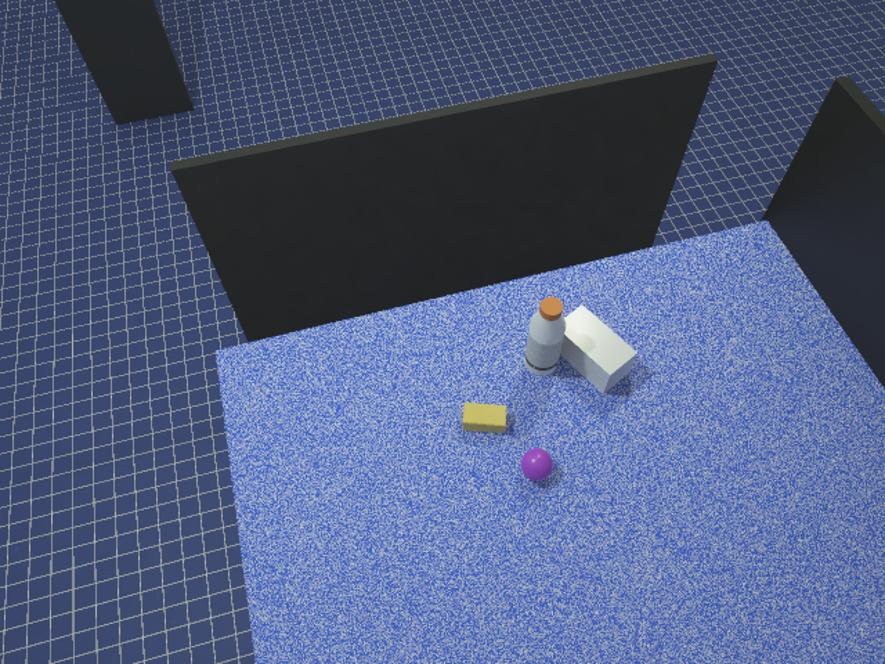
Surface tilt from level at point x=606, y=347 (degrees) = 0°
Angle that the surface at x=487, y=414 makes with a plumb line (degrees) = 90°
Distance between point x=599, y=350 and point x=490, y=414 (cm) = 18.0 centimetres
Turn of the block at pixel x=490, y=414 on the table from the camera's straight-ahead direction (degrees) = 83°
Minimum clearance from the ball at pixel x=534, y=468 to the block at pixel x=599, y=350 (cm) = 13.6 centimetres
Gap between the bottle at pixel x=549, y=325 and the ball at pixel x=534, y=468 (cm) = 12.8 centimetres
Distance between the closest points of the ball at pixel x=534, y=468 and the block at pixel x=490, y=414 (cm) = 4.6 centimetres
